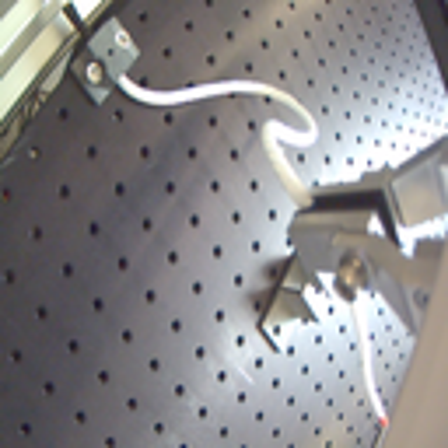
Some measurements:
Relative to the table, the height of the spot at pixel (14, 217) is 0 mm.
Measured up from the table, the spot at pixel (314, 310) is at 28 mm.
